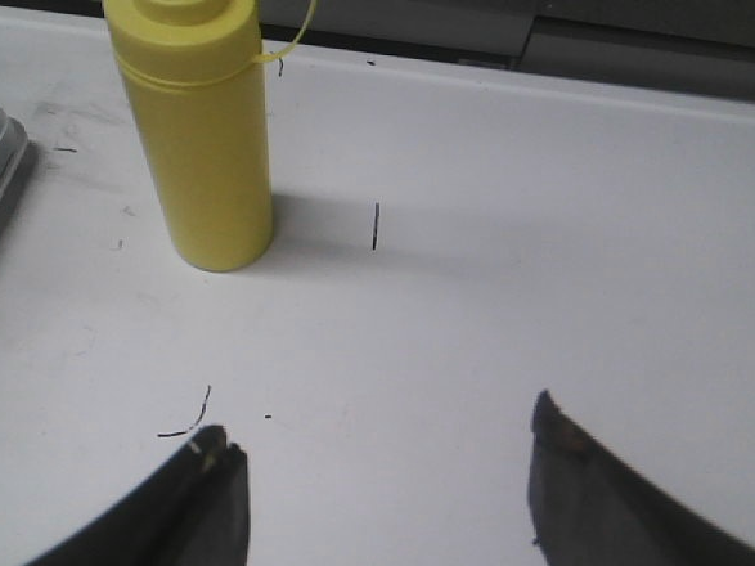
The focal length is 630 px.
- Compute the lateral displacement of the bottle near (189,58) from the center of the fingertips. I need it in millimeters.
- left by 77mm
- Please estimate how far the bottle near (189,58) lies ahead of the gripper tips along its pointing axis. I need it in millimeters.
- about 170mm
